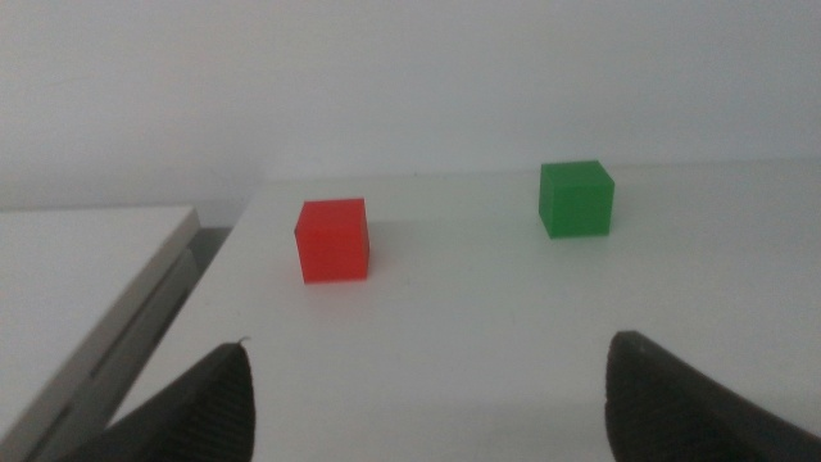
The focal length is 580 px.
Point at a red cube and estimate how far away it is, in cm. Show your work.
Pixel: (331, 223)
Endpoints: (329, 200), (335, 280)
Apparent size = sqrt((335 - 329)^2 + (280 - 200)^2) = 80 px
True size ≈ 6.7 cm
Depth = focal length * true size / apparent size = 580 * 6.7 / 80 = 48.6 cm
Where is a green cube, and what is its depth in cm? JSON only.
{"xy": [577, 188], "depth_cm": 47.4}
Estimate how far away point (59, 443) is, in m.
0.37
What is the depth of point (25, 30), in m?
0.56
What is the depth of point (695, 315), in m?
0.40
